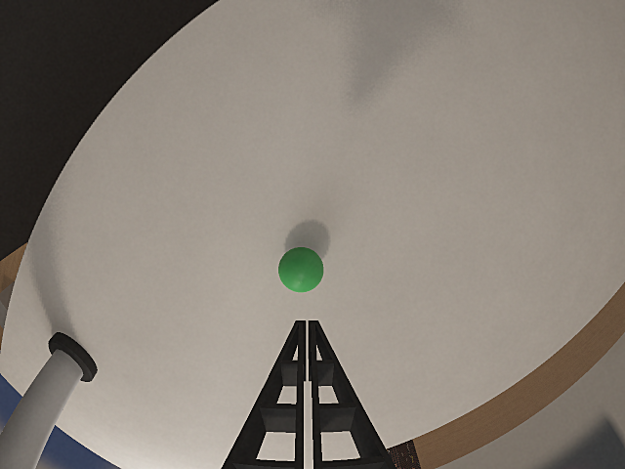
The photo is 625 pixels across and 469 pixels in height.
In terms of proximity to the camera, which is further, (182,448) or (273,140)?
(182,448)

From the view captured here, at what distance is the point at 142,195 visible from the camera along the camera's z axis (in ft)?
0.606

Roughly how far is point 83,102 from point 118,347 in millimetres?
631

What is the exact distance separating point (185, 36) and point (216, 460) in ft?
2.241

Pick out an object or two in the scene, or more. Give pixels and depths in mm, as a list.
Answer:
- ball (301, 270): 180 mm

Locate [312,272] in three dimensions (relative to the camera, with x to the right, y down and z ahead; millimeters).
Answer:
(0, 26, 182)

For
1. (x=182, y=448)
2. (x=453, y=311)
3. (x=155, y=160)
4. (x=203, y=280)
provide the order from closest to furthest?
1. (x=155, y=160)
2. (x=203, y=280)
3. (x=453, y=311)
4. (x=182, y=448)

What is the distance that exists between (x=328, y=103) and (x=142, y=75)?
0.465 feet

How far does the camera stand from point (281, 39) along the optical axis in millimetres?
147

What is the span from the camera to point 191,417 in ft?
1.045

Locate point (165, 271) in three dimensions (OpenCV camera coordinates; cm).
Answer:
(-13.0, 3.2, 21.3)

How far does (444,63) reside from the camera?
15.3cm

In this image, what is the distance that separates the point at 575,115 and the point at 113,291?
513 millimetres

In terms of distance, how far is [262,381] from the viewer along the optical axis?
0.275 m

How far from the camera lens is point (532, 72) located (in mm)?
150

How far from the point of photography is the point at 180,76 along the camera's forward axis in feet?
0.498

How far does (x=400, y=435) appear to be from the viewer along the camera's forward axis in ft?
1.194

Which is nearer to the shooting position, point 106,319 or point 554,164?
point 554,164
